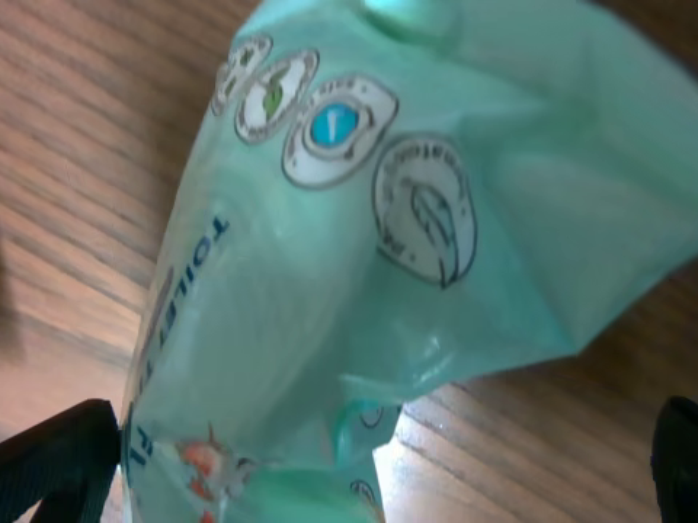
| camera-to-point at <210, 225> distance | 6 centimetres |
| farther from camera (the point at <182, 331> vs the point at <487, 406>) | The point at <487, 406> |
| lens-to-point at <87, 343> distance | 12 centimetres |
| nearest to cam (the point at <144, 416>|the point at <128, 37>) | The point at <144, 416> |
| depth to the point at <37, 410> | 13 centimetres |
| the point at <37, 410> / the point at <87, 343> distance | 3 centimetres |
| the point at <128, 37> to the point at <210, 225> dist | 6 centimetres |
